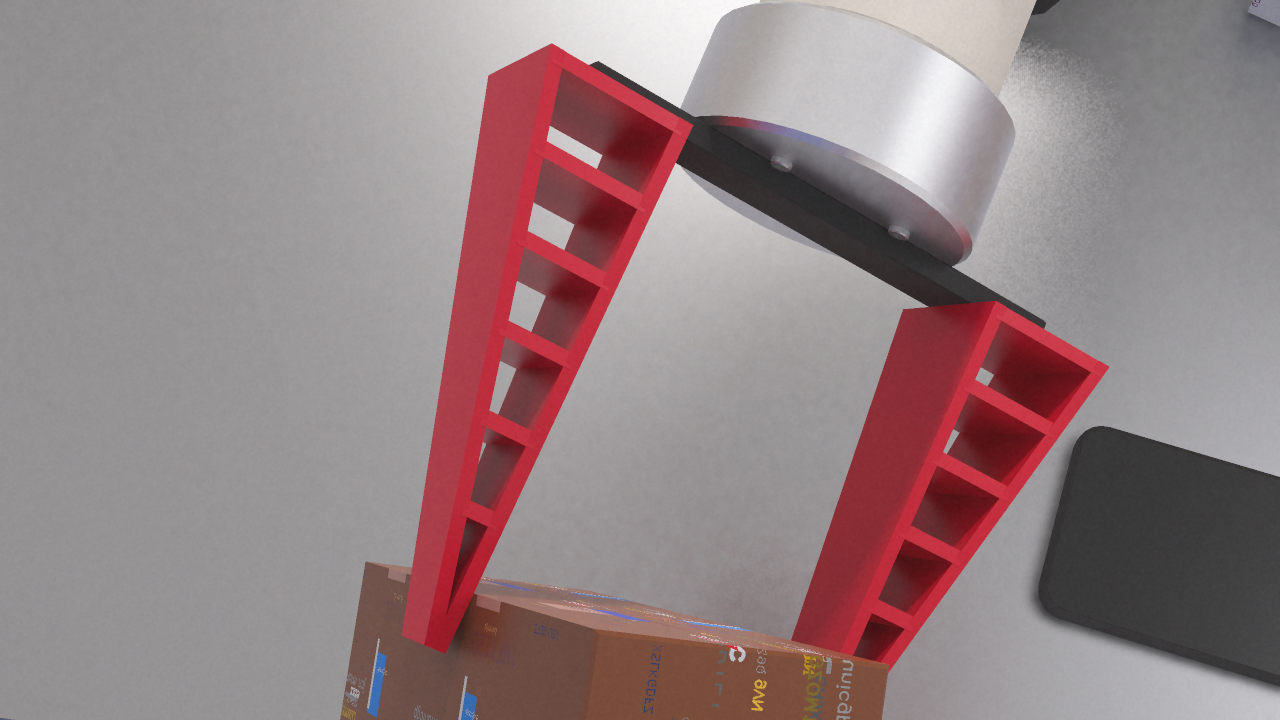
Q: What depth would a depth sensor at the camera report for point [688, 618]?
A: about 403 mm
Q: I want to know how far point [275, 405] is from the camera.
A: about 654 mm
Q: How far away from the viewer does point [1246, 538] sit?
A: about 624 mm
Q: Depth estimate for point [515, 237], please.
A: about 372 mm
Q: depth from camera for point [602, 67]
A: about 389 mm
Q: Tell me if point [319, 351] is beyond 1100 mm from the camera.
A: no
